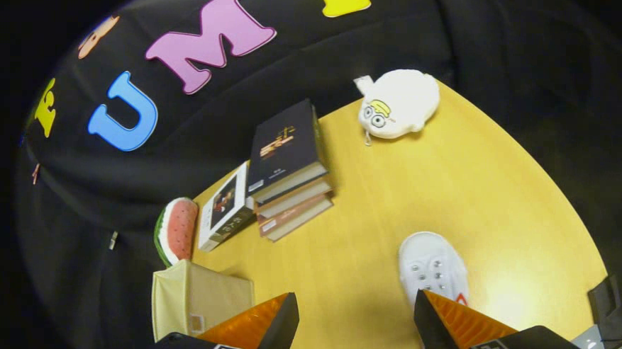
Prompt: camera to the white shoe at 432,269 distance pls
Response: Approximately 23.5 cm

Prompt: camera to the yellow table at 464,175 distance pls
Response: Approximately 33.9 cm

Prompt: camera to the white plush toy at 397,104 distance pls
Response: Approximately 42.6 cm

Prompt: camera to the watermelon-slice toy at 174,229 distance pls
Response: Approximately 66.0 cm

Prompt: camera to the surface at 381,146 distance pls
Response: Approximately 50.0 cm

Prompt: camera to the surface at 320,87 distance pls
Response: Approximately 75.7 cm

